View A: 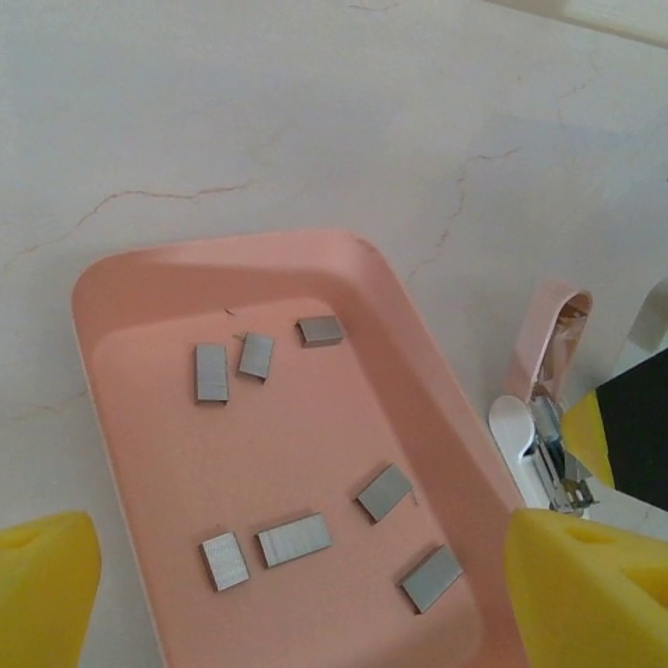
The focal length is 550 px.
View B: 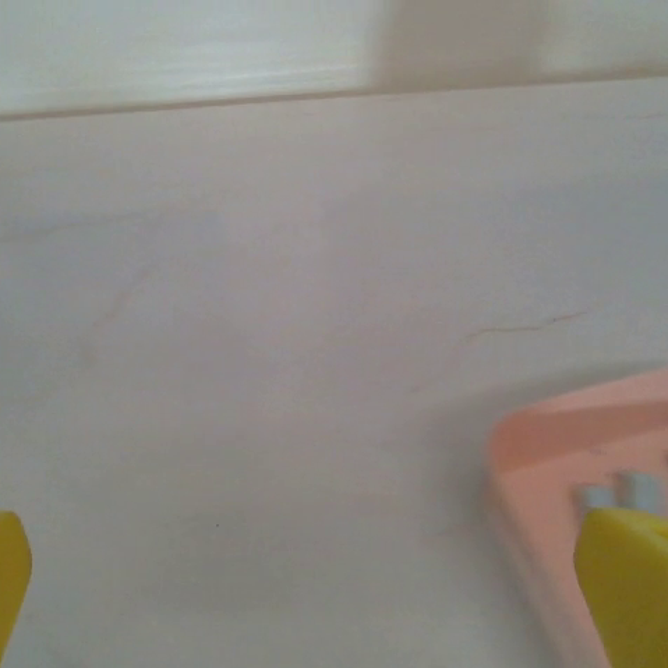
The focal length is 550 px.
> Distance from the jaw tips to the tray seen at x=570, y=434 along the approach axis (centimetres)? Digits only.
13.3
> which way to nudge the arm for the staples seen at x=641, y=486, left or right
right
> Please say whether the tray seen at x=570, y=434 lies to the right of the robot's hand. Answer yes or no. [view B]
yes
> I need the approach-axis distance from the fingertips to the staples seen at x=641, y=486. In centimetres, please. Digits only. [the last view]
11.6
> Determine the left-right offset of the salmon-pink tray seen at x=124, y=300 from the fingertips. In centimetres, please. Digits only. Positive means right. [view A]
-6.8
